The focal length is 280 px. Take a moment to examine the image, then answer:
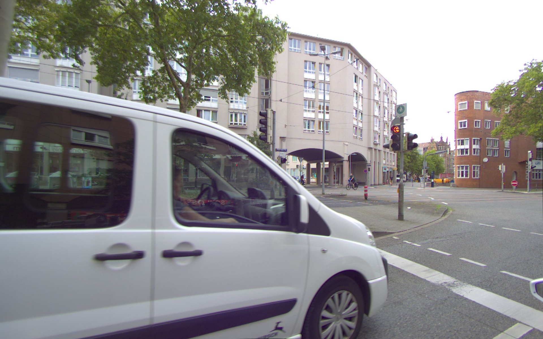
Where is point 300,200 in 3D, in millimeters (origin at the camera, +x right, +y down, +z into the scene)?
(188, 194, 1926)

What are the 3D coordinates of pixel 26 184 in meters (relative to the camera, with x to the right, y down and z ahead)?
(-1.14, 0.06, 1.28)

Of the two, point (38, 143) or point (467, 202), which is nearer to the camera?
point (38, 143)

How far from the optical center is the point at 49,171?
143cm

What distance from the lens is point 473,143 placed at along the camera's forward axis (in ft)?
171

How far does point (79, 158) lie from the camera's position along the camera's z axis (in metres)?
1.53

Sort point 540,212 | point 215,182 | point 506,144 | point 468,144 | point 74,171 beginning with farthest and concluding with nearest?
point 506,144
point 468,144
point 540,212
point 215,182
point 74,171

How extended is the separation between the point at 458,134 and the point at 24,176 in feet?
210

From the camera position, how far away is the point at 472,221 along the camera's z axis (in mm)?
8658

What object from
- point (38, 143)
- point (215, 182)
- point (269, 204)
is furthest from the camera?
point (215, 182)

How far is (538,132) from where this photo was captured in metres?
35.0

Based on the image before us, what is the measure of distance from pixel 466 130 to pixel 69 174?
209 feet

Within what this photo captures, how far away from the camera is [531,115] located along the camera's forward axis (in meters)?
41.0

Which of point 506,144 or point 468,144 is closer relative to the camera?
point 468,144

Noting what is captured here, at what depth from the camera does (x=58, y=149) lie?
1.42m

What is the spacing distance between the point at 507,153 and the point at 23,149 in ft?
238

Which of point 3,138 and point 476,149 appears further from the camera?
point 476,149

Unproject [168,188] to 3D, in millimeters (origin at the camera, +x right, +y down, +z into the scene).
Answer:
(-595, 91, 1572)

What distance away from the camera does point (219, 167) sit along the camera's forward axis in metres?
3.46

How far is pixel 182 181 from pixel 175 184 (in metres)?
0.05

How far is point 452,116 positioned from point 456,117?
51.5 inches

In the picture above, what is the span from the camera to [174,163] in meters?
1.67

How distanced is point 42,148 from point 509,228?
9.86 metres
